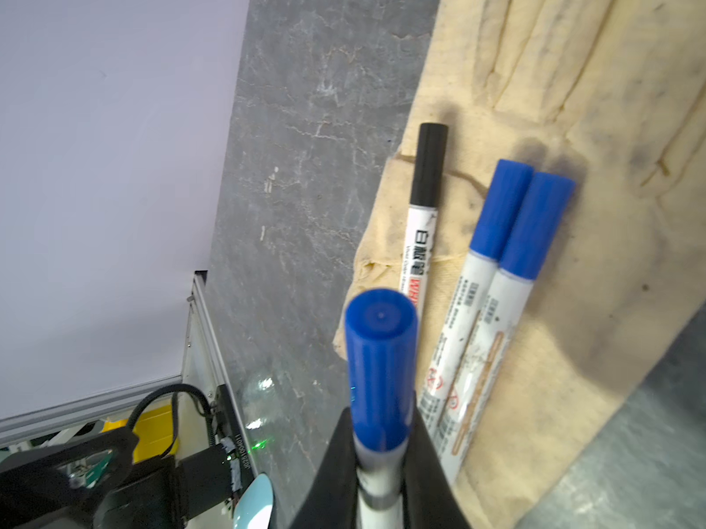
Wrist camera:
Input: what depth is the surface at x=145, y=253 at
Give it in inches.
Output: The camera is 20.4 in from the surface at x=145, y=253.
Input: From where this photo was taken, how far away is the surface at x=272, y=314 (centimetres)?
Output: That's 32.0 cm.
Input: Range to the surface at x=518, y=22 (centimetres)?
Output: Estimated at 10.5 cm.
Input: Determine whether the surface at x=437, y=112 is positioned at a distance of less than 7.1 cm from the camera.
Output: No
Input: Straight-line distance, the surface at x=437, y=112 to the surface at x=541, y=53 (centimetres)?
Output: The distance is about 4.6 cm.
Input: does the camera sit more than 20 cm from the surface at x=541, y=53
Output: No
